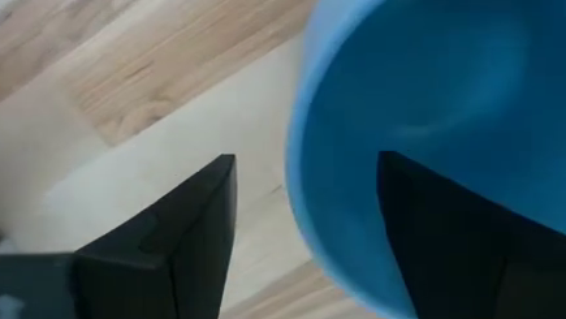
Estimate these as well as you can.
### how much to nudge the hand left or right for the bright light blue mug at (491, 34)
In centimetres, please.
7 cm to the right

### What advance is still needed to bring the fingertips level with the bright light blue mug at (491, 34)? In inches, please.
~2 in

